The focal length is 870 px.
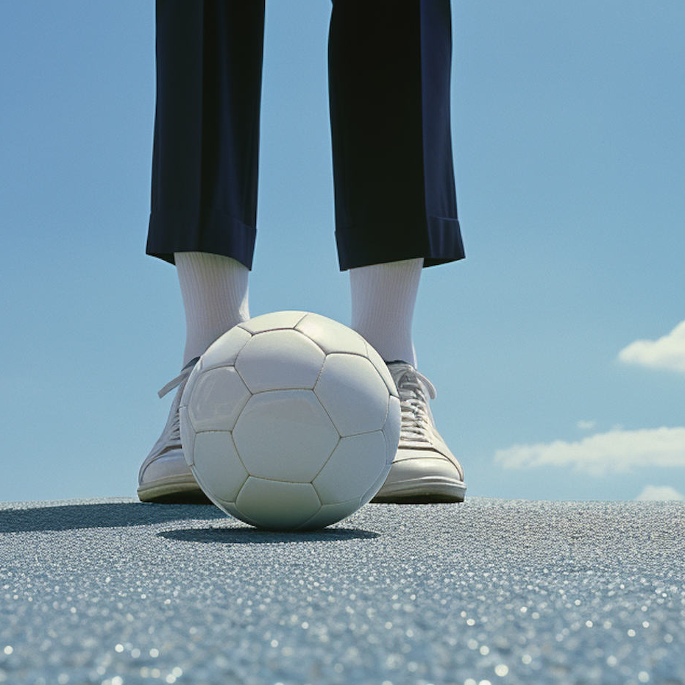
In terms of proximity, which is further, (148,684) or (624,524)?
(624,524)

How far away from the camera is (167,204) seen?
179 centimetres

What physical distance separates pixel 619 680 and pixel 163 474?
4.22ft

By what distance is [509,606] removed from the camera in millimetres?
612

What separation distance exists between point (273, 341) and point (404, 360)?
2.30 feet

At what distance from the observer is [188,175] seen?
5.82ft

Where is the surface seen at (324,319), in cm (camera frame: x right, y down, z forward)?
(-3, -3, 124)

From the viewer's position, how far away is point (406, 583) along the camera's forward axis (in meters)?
0.71

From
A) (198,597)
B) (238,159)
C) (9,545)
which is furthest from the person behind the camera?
(238,159)

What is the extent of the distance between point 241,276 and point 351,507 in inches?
31.2

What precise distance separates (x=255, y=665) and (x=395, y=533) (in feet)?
2.42

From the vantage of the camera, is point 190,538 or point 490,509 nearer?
point 190,538

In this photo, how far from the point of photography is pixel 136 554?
92cm

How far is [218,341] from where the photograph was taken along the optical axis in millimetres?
1235

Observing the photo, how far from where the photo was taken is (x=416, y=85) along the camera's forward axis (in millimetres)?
1850

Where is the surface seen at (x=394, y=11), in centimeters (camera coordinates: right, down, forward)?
(11, -71, 188)

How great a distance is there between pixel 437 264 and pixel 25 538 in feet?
3.54

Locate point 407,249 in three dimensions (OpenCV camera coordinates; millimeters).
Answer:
(132, -193, 1808)

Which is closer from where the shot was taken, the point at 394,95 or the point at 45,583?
the point at 45,583

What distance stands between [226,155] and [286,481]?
923 mm

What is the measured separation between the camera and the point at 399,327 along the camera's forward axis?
1841 mm

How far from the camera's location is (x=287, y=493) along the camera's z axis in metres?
1.16

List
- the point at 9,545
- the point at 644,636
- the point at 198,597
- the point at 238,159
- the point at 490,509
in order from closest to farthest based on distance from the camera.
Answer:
the point at 644,636, the point at 198,597, the point at 9,545, the point at 490,509, the point at 238,159
